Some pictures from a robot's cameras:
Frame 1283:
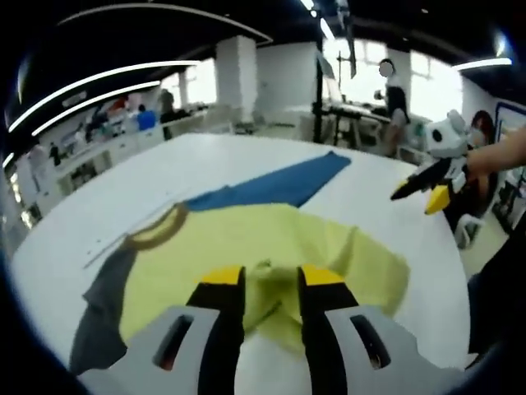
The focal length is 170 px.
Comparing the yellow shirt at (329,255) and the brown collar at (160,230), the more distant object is the brown collar.
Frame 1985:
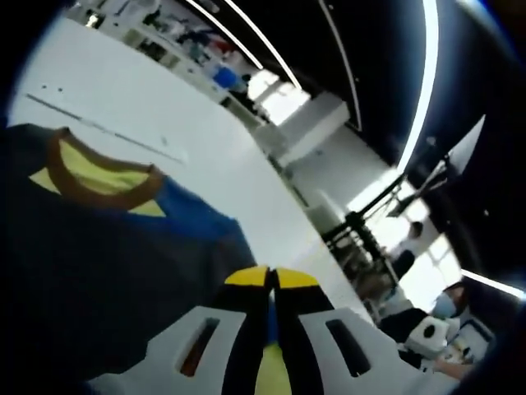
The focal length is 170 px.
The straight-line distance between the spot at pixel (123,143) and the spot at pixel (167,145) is 3.1 inches.
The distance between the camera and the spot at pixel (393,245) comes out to 127.9 inches.
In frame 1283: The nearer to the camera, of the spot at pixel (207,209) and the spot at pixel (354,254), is the spot at pixel (354,254).
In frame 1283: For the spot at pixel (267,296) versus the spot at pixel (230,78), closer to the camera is the spot at pixel (267,296).
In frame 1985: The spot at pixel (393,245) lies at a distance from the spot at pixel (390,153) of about 90.0 inches.
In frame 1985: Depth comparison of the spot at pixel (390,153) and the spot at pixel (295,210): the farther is the spot at pixel (390,153).
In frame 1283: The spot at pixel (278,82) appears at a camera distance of 152.8 inches.
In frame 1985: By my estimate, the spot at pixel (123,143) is 5.4 inches from the camera.
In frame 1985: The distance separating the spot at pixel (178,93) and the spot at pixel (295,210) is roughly 19.9 inches.
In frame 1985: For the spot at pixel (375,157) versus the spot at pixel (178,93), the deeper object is the spot at pixel (375,157).
